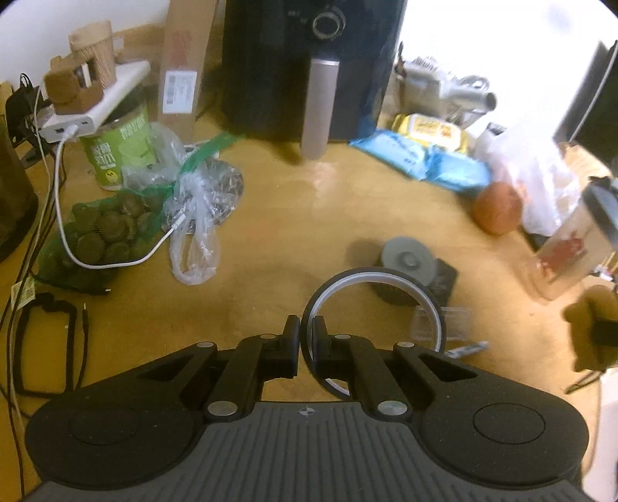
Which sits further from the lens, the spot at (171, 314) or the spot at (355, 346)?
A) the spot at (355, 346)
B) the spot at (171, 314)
B
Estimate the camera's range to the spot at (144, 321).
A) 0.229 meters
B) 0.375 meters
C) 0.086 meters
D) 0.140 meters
A
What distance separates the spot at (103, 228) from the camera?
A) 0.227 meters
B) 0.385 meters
A
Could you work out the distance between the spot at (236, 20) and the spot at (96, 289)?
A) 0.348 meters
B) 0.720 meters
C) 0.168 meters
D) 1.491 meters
A
